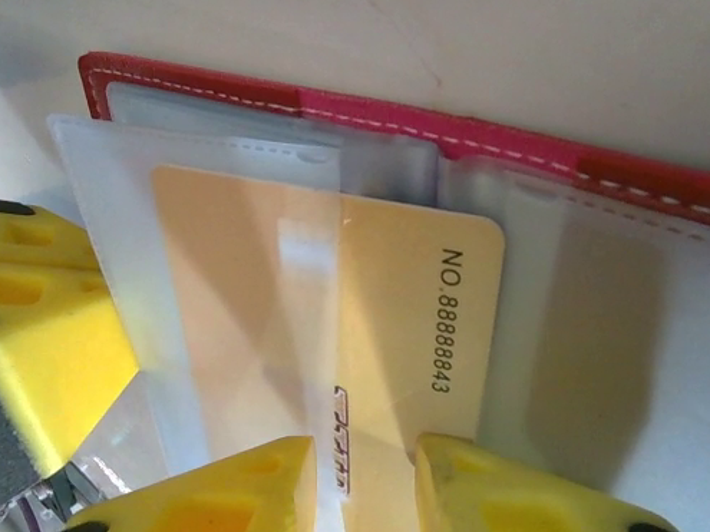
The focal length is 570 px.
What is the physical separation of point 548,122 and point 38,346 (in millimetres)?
93

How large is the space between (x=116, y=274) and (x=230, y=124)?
38 millimetres

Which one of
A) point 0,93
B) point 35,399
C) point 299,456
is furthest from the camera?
point 0,93

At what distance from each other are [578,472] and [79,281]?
10.0 cm

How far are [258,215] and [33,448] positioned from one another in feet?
0.22

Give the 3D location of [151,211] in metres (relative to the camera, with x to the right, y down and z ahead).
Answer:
(-0.033, -0.009, 0.093)

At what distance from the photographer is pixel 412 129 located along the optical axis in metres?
0.07

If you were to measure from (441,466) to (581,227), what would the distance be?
38 mm

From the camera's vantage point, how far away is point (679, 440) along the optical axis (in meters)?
0.07

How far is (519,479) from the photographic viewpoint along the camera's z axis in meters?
0.07

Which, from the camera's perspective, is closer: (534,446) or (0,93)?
(534,446)

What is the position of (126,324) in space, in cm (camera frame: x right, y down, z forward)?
(-4.7, 1.2, 11.7)

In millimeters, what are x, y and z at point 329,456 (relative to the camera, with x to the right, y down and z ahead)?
(-5, 36, 106)

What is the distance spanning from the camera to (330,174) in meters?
0.08

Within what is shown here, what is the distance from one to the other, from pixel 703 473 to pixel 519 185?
43 mm

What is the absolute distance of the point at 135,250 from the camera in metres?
0.10

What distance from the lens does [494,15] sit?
6.3 cm

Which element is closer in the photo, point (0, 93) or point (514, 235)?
point (514, 235)

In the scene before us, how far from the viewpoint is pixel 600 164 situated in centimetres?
6.1

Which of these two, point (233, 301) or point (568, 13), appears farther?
point (233, 301)

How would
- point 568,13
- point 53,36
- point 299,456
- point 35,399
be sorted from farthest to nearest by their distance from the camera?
point 53,36 > point 35,399 > point 299,456 > point 568,13

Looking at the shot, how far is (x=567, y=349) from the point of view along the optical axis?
7.4cm

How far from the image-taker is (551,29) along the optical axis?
0.06 meters
